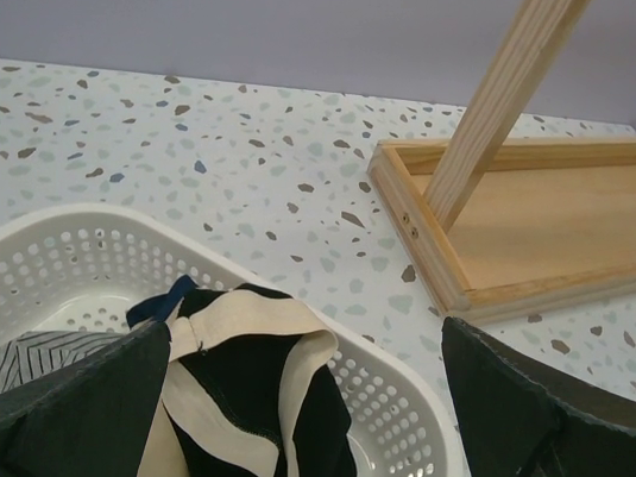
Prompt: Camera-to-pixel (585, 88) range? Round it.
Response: ~78 centimeters

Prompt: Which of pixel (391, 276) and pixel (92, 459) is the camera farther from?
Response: Pixel (391, 276)

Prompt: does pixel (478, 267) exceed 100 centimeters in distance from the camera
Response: Nope

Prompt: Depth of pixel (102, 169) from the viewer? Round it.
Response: ~50 centimeters

